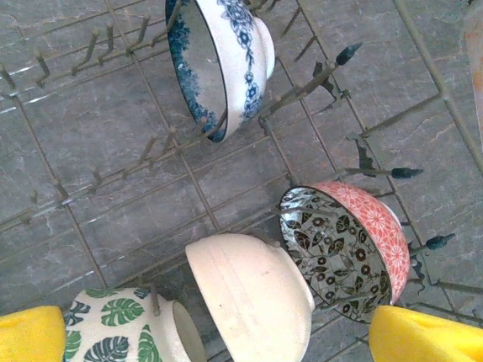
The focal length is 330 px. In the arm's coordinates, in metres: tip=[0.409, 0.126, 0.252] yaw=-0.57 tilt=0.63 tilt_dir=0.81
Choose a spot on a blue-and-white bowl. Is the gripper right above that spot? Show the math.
Blue-and-white bowl: pixel (222, 58)
Going straight down, the gripper lands at: (192, 284)
Gap right in the image ≈ 0.015 m
Gap up in the image ≈ 0.134 m
Image right, in the arm's axes = (cos(yaw), sin(yaw)) = (cos(-0.57), sin(-0.57)) = (0.842, -0.540)
Image up, in the arm's axes = (-sin(yaw), cos(yaw)) = (0.540, 0.842)
Move = gap right · image right + gap up · image up = 0.015 · (0.842, -0.540) + 0.134 · (0.540, 0.842) = (0.085, 0.105) m
Goal = tip + move = (0.409, 0.126) + (0.085, 0.105) = (0.494, 0.231) m
Length of the move = √(0.085² + 0.105²) = 0.135 m
Lined up (within 0.02 m)? 0.135 ≥ 0.02, so no
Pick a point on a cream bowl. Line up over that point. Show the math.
Cream bowl: pixel (252, 302)
Going straight down, the gripper lands at: (192, 284)
Gap right in the image ≈ 0.035 m
Gap up in the image ≈ -0.010 m
Image right, in the arm's axes = (cos(yaw), sin(yaw)) = (cos(-0.57), sin(-0.57)) = (0.842, -0.540)
Image up, in the arm's axes = (-sin(yaw), cos(yaw)) = (0.540, 0.842)
Move = gap right · image right + gap up · image up = 0.035 · (0.842, -0.540) + (-0.010) · (0.540, 0.842) = (0.024, -0.027) m
Goal = tip + move = (0.409, 0.126) + (0.024, -0.027) = (0.433, 0.099) m
Length of the move = √(0.024² + (-0.027)²) = 0.036 m
Lined up already (within 0.02 m)? 0.036 ≥ 0.02, so no
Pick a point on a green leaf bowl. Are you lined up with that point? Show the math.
Green leaf bowl: pixel (134, 353)
Going straight down, the gripper lands at: (192, 284)
Gap right in the image ≈ -0.034 m
Gap up in the image ≈ -0.038 m
Image right, in the arm's axes = (cos(yaw), sin(yaw)) = (cos(-0.57), sin(-0.57)) = (0.842, -0.540)
Image up, in the arm's axes = (-sin(yaw), cos(yaw)) = (0.540, 0.842)
Move = gap right · image right + gap up · image up = -0.034 · (0.842, -0.540) + (-0.038) · (0.540, 0.842) = (-0.049, -0.014) m
Goal = tip + move = (0.409, 0.126) + (-0.049, -0.014) = (0.360, 0.112) m
Length of the move = √((-0.049)² + (-0.014)²) = 0.051 m
Lined up (within 0.02 m)? 0.051 ≥ 0.02, so no
